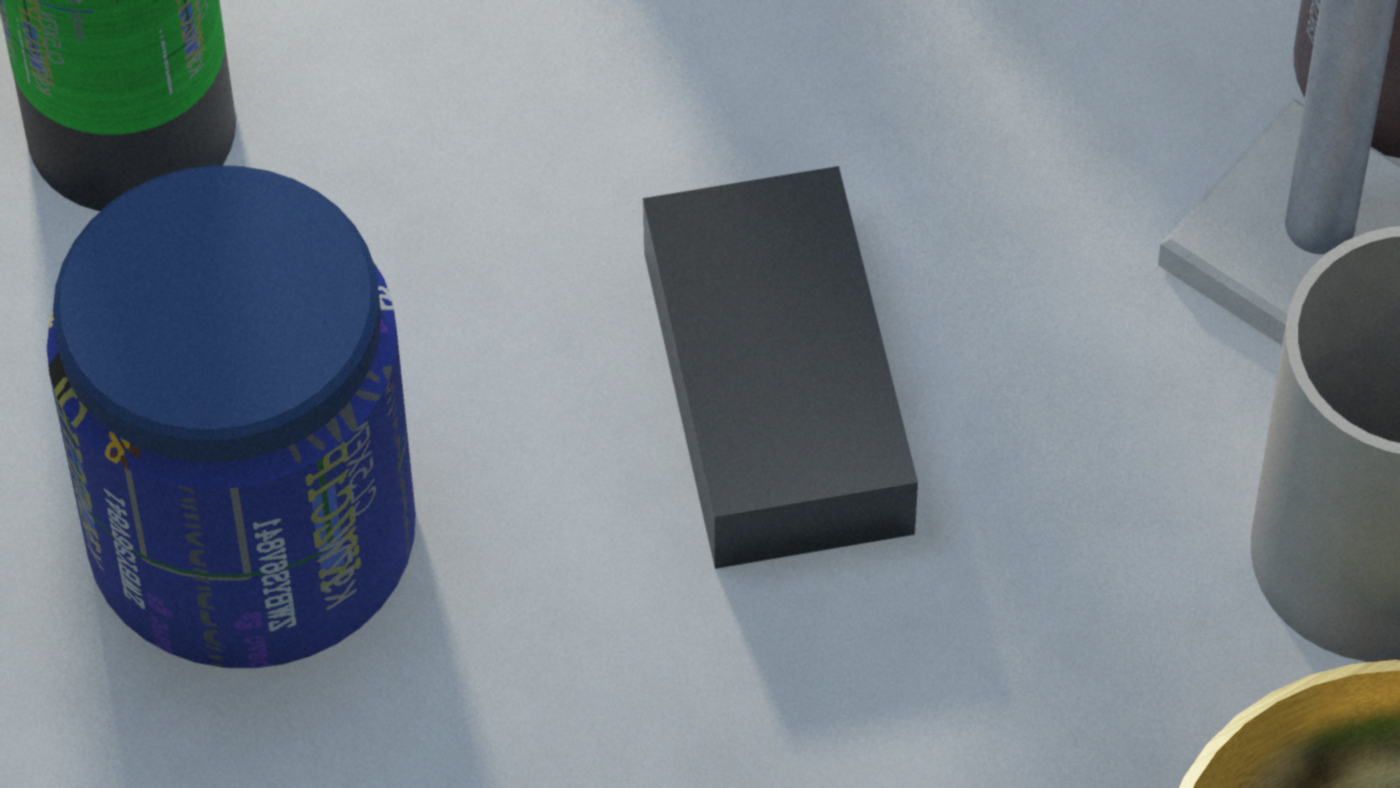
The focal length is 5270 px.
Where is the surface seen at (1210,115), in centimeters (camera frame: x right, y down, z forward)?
(14.6, -8.0, 150.4)

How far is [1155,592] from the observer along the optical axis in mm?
1423

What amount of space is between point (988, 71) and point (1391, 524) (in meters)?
0.23

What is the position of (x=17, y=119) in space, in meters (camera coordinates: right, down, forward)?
(-0.195, -0.078, 1.506)

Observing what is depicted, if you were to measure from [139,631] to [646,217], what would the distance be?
18.2 centimetres

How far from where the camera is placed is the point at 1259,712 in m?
1.37

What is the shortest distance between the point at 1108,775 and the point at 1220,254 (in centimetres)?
15.9

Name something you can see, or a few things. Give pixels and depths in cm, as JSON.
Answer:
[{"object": "jar", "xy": [233, 416], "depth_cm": 131.2}]

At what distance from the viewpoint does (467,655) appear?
55.66 inches

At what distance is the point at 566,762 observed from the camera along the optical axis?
139.7cm

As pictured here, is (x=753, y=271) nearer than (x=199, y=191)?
No

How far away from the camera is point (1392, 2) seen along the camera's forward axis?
1365 millimetres

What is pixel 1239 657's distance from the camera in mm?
1412

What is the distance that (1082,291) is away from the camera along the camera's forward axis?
1.47 m

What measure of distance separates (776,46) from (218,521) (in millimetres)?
266

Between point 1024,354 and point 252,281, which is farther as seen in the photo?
point 1024,354

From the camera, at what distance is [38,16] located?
4.636 feet
